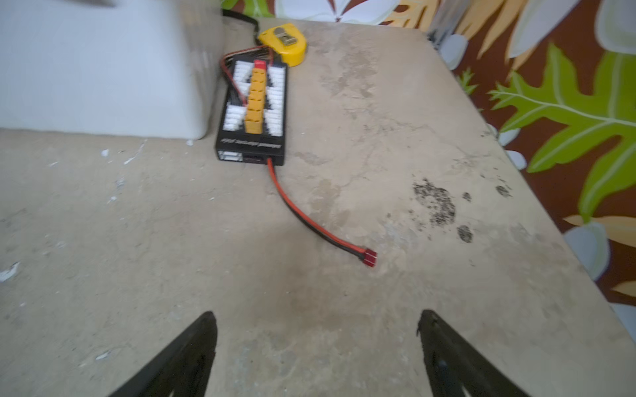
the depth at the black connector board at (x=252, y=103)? 237 millimetres
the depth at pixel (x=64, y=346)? 147 millimetres
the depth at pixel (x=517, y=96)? 365 millimetres
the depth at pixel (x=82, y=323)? 153 millimetres
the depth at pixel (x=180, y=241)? 187 millimetres
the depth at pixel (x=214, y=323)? 93 millimetres
